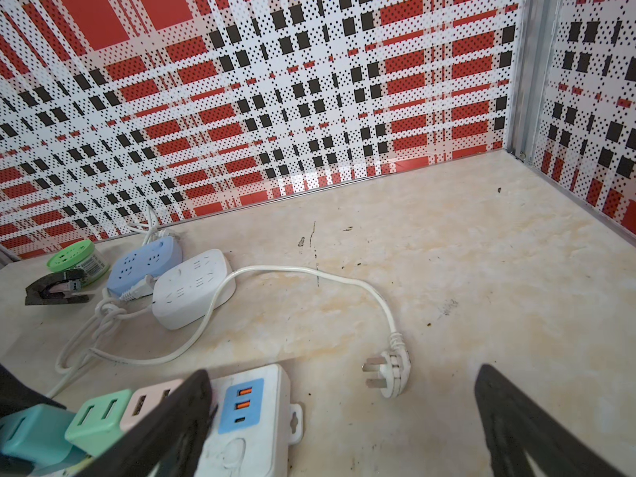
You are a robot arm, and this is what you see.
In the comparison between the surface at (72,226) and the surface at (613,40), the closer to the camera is the surface at (613,40).
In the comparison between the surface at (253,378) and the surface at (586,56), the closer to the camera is the surface at (253,378).
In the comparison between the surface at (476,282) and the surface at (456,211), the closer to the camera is the surface at (476,282).
